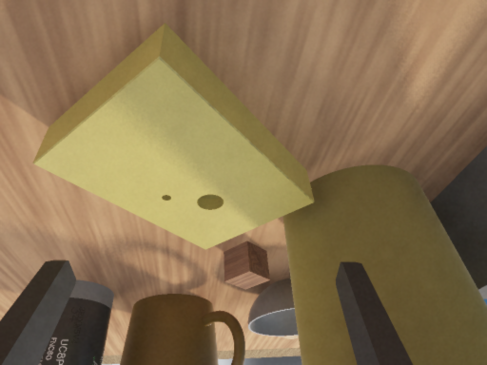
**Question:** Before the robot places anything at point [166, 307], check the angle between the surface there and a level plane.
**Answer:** approx. 85 degrees

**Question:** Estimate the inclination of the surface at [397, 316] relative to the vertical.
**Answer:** approx. 1 degree

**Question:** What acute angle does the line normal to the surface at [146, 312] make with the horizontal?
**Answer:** approx. 5 degrees

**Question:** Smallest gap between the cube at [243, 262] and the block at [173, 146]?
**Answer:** approx. 4.2 cm

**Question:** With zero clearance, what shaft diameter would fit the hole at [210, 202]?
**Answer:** approx. 1.3 cm

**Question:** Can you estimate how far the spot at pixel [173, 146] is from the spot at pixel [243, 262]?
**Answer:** approx. 12.9 cm

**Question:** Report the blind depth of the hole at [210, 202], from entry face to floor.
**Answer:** approx. 0.7 cm

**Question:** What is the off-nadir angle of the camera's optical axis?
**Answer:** approx. 52 degrees

